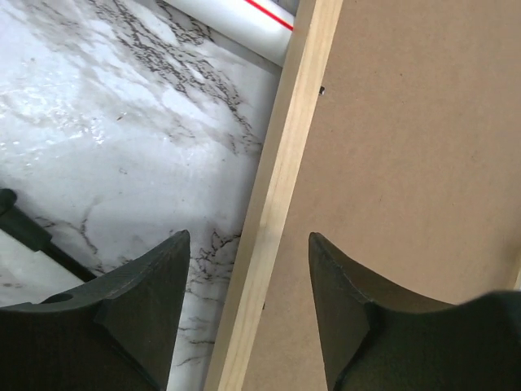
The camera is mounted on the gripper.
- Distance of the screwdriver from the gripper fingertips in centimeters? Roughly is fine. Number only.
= 9
